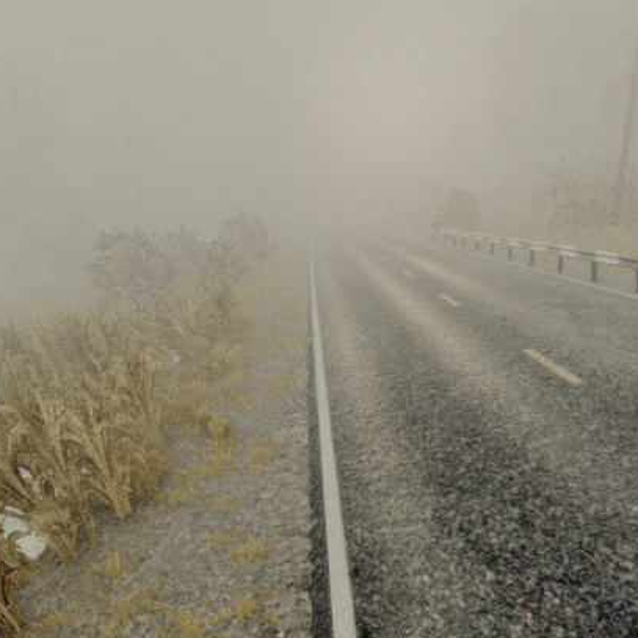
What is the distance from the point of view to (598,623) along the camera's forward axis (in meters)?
3.24

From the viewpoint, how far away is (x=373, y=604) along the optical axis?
375 cm

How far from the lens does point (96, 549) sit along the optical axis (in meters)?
5.26

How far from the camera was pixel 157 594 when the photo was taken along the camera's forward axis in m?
4.42

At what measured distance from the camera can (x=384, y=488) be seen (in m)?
5.31

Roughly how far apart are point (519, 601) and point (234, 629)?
2.27 m

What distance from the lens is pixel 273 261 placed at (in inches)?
1294

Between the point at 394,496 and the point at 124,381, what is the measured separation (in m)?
4.47

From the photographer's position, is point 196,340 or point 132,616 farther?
point 196,340

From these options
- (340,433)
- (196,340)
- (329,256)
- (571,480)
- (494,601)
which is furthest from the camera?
(329,256)

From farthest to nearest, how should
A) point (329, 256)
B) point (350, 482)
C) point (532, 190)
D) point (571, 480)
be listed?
point (532, 190)
point (329, 256)
point (350, 482)
point (571, 480)

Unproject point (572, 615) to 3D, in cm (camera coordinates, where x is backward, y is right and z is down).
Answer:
(-333, 177, 207)

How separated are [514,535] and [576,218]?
23.0 meters

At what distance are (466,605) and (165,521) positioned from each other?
11.7ft

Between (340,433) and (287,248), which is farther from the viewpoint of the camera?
(287,248)

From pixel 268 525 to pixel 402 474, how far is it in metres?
1.59

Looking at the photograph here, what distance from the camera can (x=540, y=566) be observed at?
150 inches

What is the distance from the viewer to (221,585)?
14.5 feet

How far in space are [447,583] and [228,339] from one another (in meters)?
10.5

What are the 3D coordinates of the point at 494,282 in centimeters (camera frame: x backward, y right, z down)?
(-1517, 516, -97)

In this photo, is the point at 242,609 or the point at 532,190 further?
the point at 532,190
